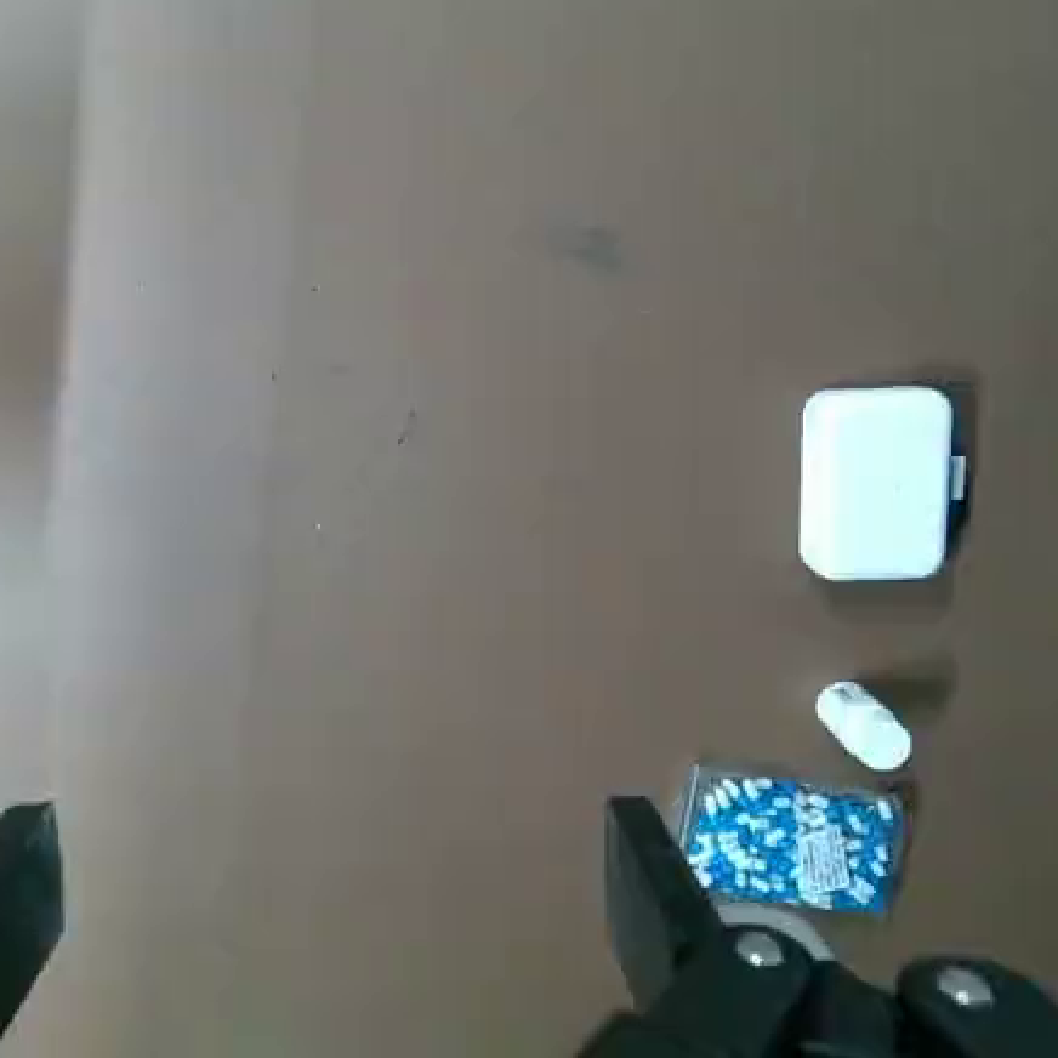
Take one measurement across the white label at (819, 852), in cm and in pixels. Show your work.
Actual size ≈ 3.9 cm
Edge pixels: (816, 830), (826, 890)
Size in the image = √((826 − 816)² + (890 − 830)²) = 61 px
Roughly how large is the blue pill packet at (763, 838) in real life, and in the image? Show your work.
Actual size ≈ 13.8 cm
Edge pixels: (683, 828), (902, 857)
Size in the image = √((902 − 683)² + (857 − 828)²) = 221 px
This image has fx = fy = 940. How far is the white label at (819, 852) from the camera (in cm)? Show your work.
Depth = focal length × actual size ÷ size in the image = 940 × 3.9 ÷ 61 = 60.1 cm
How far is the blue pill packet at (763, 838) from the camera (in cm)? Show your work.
Depth = focal length × actual size ÷ size in the image = 940 × 13.8 ÷ 221 = 58.7 cm
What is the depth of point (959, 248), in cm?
53.0
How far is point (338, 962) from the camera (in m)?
0.62
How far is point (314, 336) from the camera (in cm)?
55.3
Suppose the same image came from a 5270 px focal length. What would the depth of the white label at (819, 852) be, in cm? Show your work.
Depth = focal length × actual size ÷ size in the image = 5270 × 3.9 ÷ 61 = 336.9 cm
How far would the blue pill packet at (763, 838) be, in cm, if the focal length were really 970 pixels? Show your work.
Depth = focal length × actual size ÷ size in the image = 970 × 13.8 ÷ 221 = 60.6 cm
